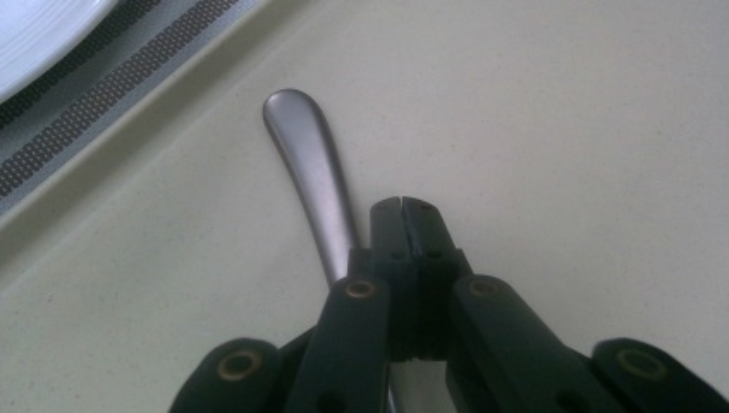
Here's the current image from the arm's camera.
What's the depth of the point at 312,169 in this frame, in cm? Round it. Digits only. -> 12
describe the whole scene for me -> a black gripper with its jaws closed is over a pale, speckled surface, partly covering a silver metal utensil with a rounded end. in the top left corner, part of a white dish sits on a grey patterned surface.
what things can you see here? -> i can see a black gripper, a shiny metal utensil, part of a white dish, a grey patterned strip under it and a pale speckled surface.
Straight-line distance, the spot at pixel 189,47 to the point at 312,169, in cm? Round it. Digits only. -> 7
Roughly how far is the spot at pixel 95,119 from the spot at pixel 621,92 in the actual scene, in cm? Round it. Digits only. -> 18
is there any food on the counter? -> no, there's no food anywhere in view.
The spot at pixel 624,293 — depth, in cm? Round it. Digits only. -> 11
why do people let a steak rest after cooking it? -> resting helps the meat hold on to its juices when you cut it.
